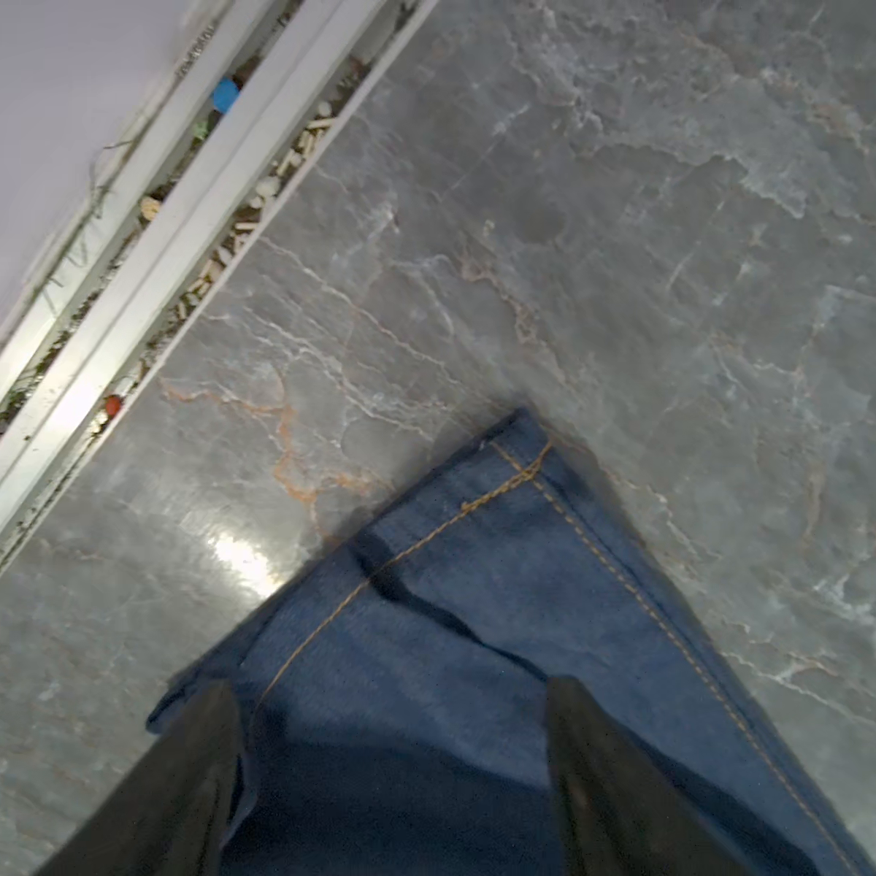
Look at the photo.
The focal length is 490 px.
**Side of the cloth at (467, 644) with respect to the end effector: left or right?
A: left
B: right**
B

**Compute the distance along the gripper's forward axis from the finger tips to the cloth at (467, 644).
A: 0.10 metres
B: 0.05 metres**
B

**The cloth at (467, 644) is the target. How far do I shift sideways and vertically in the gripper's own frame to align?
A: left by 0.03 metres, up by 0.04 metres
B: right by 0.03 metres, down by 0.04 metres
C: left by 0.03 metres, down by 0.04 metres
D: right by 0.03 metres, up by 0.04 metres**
B

